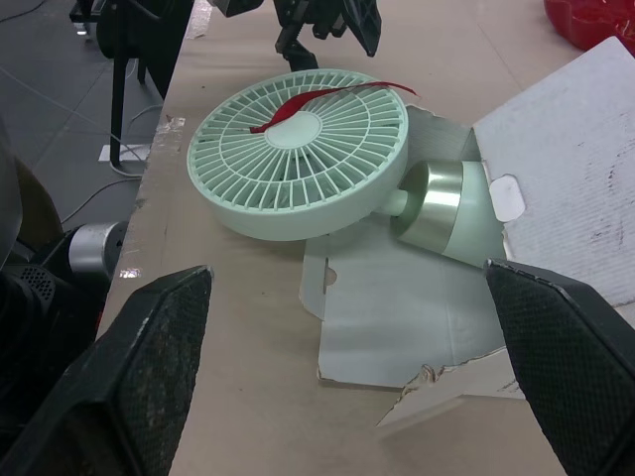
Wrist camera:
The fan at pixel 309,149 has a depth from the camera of 9.5 inches.
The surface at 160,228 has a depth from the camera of 12.4 inches.
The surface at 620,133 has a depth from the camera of 6.6 inches.
